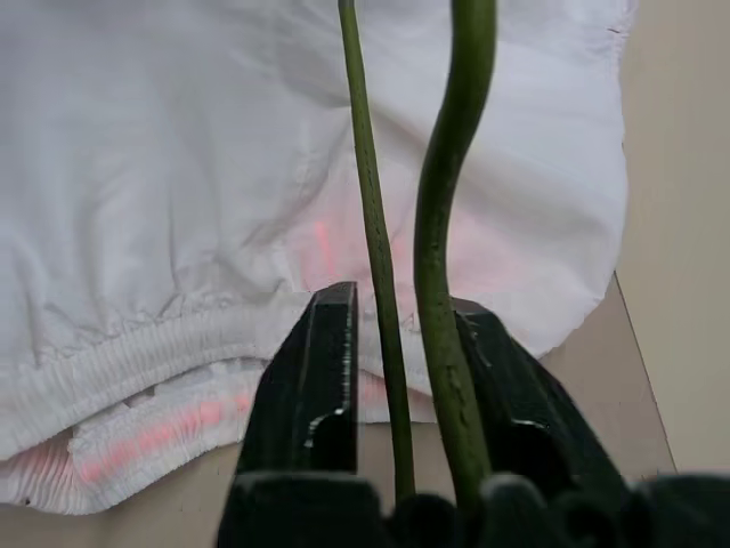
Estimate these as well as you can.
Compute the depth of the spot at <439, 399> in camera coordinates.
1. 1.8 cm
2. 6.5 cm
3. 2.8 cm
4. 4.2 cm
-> 2
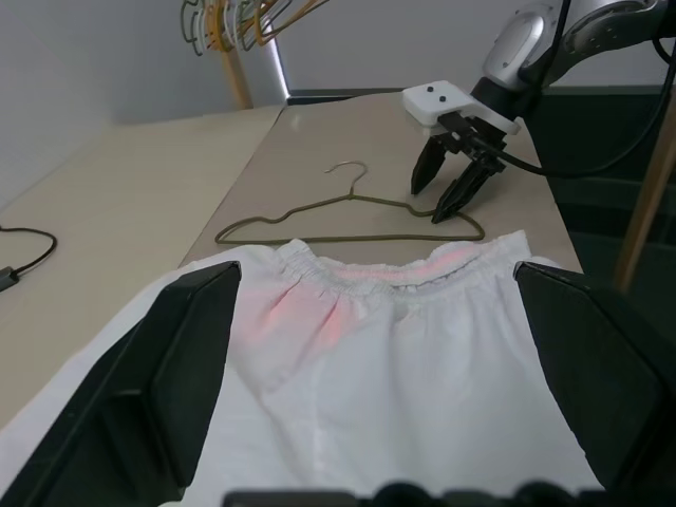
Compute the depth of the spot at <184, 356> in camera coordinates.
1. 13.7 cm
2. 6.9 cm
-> 2
